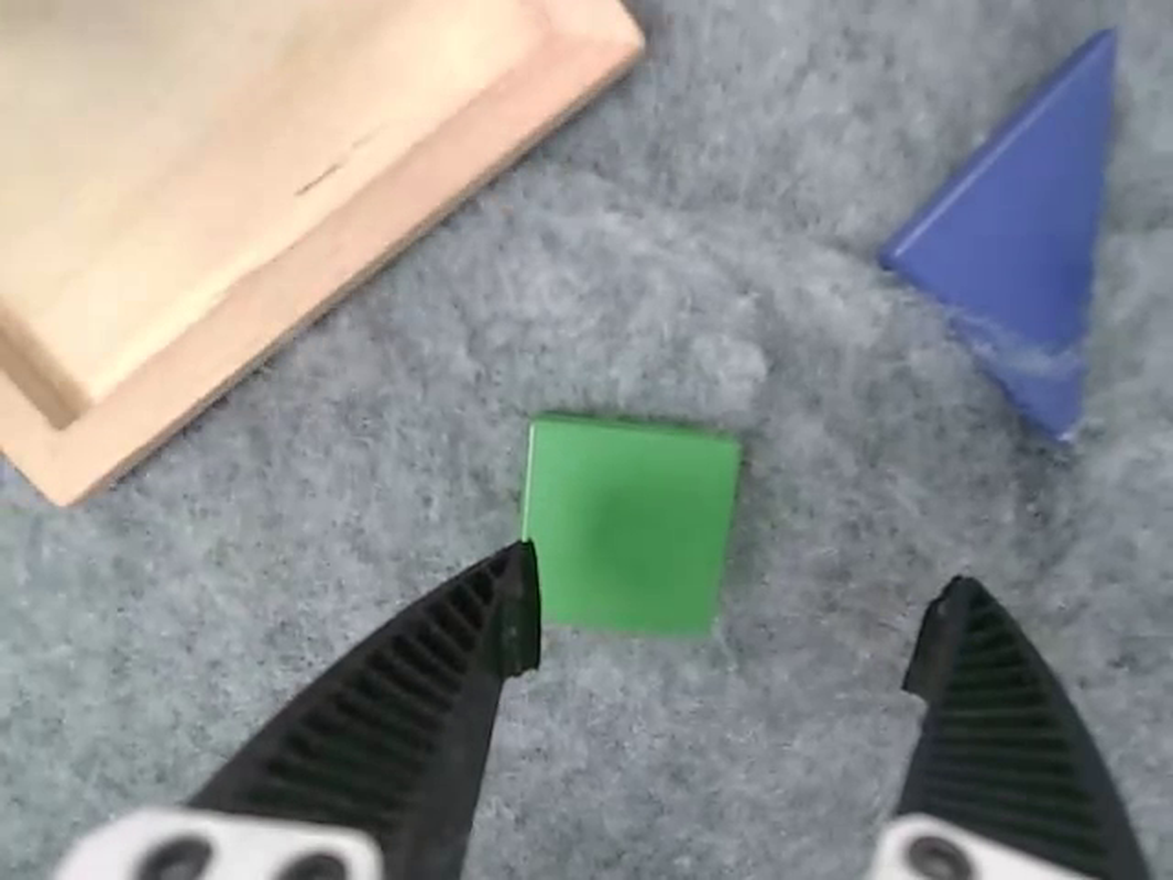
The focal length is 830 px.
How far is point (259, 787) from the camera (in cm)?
8.1
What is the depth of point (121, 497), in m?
0.148
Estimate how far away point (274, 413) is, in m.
0.145
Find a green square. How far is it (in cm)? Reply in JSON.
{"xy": [627, 523], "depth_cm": 14.3}
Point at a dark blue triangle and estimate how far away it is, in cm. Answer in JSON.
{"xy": [1027, 246], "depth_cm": 13.5}
